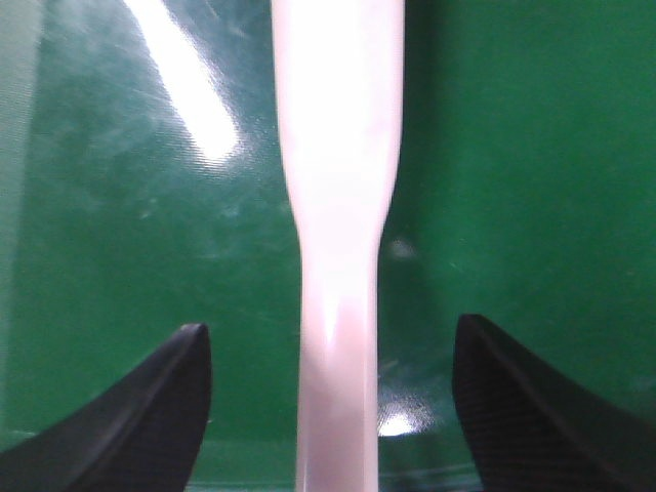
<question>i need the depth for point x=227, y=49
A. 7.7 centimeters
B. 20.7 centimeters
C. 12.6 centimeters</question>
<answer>B</answer>
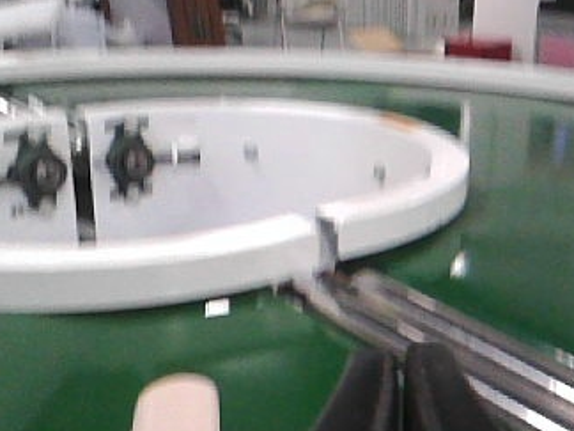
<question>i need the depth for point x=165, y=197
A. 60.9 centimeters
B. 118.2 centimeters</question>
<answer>B</answer>
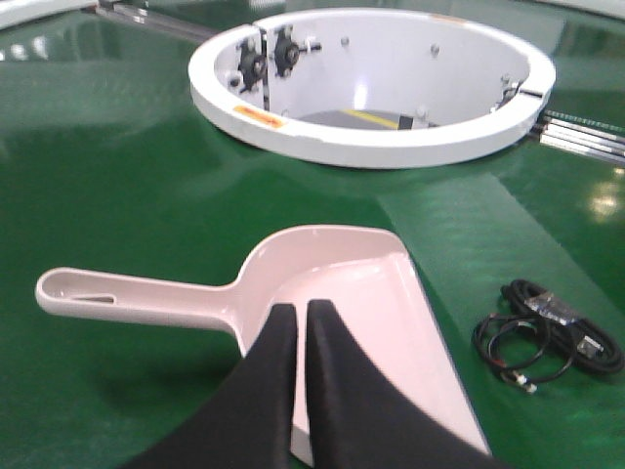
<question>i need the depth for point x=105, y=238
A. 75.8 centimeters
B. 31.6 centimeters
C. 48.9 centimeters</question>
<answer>C</answer>
